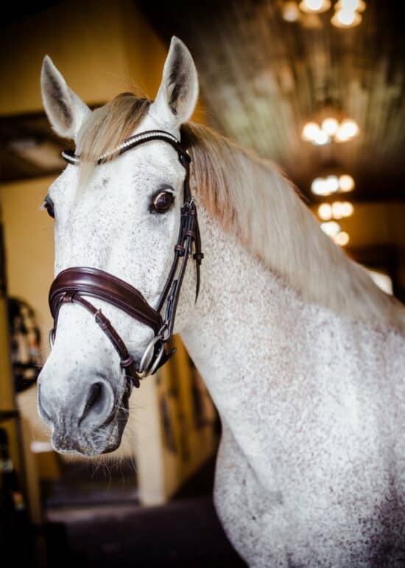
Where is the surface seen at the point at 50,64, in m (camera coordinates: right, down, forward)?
(-0.40, -0.57, 1.27)

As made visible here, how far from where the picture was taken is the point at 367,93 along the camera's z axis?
212 inches

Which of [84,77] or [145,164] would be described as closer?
[145,164]

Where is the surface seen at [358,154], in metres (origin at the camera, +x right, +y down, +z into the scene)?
(2.41, -2.01, 7.52)

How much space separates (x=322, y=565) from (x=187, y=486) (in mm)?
3922

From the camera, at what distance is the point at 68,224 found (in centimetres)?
105

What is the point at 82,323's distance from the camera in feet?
3.14

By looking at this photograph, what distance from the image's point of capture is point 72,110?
129cm

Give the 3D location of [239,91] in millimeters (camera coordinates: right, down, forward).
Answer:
(396, -2045, 5172)

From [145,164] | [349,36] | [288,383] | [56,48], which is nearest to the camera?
[145,164]

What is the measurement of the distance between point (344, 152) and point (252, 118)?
2.08 metres

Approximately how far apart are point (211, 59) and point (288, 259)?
144 inches

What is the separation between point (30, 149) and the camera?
507 centimetres

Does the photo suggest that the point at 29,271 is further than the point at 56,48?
Yes

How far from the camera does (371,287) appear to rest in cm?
156

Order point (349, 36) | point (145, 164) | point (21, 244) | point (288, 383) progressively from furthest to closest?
1. point (21, 244)
2. point (349, 36)
3. point (288, 383)
4. point (145, 164)

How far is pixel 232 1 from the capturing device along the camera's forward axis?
3.54 meters

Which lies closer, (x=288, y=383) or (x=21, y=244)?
(x=288, y=383)

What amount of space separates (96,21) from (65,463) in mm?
4911

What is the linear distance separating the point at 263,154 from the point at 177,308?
6.73 metres

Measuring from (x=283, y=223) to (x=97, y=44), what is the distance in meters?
2.92

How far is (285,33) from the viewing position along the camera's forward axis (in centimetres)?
409

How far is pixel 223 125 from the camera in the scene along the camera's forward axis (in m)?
6.10
